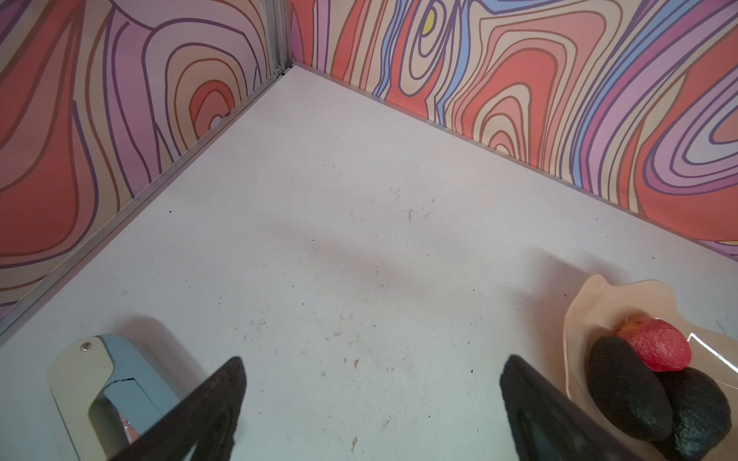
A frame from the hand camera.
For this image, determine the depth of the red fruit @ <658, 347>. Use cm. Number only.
28.3
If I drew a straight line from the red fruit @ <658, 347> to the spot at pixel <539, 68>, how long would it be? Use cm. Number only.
38.4
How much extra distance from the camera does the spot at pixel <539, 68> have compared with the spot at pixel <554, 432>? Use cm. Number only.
34.2
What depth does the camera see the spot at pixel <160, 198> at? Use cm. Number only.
32.5
